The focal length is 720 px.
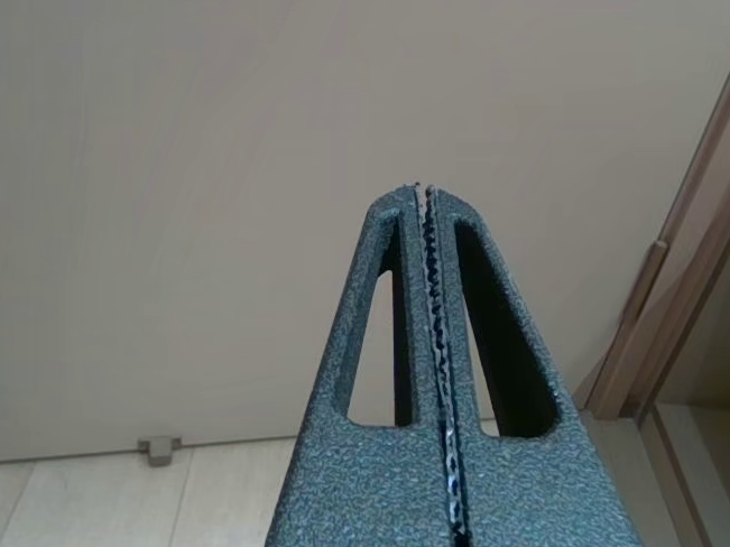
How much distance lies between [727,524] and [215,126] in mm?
686

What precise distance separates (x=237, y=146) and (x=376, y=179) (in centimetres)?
13.9

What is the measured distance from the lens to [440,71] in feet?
2.111

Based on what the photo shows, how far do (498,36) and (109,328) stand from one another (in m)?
0.495

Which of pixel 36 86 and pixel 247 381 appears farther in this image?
pixel 247 381

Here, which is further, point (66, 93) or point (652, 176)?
point (652, 176)

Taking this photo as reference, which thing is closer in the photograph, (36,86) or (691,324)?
(36,86)

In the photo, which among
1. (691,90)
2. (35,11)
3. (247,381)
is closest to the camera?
(35,11)

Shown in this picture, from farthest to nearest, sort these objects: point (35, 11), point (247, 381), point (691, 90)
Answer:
point (247, 381) → point (691, 90) → point (35, 11)

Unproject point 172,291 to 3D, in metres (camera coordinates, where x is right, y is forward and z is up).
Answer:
(-0.201, 0.753, -0.019)

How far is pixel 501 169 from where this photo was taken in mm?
726

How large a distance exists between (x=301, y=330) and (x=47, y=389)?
0.969ft

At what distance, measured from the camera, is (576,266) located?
0.827m

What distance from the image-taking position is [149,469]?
898mm

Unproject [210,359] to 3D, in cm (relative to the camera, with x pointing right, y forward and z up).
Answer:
(-17.7, 82.6, -9.7)

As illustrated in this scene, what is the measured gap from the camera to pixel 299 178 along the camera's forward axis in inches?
27.14

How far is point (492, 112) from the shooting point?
2.236 feet

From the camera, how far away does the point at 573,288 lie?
0.850 metres

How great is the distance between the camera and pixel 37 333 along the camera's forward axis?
760 millimetres

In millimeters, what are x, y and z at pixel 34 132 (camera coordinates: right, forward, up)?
(-285, 612, 121)

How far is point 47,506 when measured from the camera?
85.5cm

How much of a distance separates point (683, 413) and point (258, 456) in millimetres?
529

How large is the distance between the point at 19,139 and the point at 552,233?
53.6 cm
